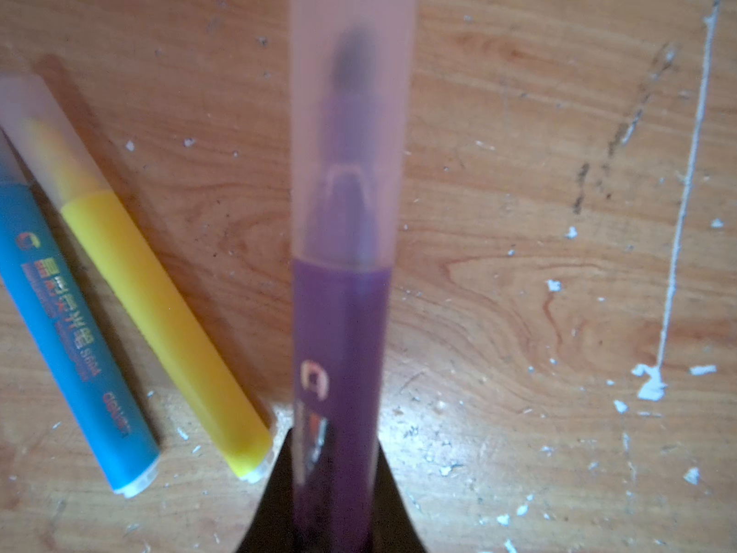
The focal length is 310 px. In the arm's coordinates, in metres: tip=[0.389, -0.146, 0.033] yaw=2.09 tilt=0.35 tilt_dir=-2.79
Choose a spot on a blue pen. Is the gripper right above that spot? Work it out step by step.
Blue pen: pixel (78, 335)
Going straight down, the gripper lands at: (317, 406)
Error right in the picture ≈ -0.074 m
Error up in the picture ≈ 0.031 m
Picture right, in the arm's axes = (cos(yaw), sin(yaw)) = (cos(2.09), sin(2.09)) = (-0.496, 0.868)
Picture up, in the arm's axes = (-sin(yaw), cos(yaw)) = (-0.868, -0.496)
Move = error right * picture right + error up * picture up = -0.074 * (-0.496, 0.868) + 0.031 * (-0.868, -0.496) = (0.010, -0.080) m
Target = tip + move = (0.389, -0.146) + (0.010, -0.080) = (0.399, -0.226) m
Distance to move = sqrt(0.010^2 + (-0.080)^2) = 0.081 m
Lined up (within 0.02 m)? 0.081 >= 0.02, so no
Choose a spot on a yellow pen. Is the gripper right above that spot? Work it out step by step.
Yellow pen: pixel (26, 108)
Going straight down, the gripper lands at: (317, 406)
Error right in the picture ≈ -0.082 m
Error up in the picture ≈ 0.093 m
Picture right, in the arm's axes = (cos(yaw), sin(yaw)) = (cos(2.09), sin(2.09)) = (-0.496, 0.868)
Picture up, in the arm's axes = (-sin(yaw), cos(yaw)) = (-0.868, -0.496)
Move = error right * picture right + error up * picture up = -0.082 * (-0.496, 0.868) + 0.093 * (-0.868, -0.496) = (-0.040, -0.117) m
Target = tip + move = (0.389, -0.146) + (-0.040, -0.117) = (0.349, -0.263) m
Distance to move = sqrt((-0.040)^2 + (-0.117)^2) = 0.124 m
Lined up (within 0.02 m)? 0.124 >= 0.02, so no
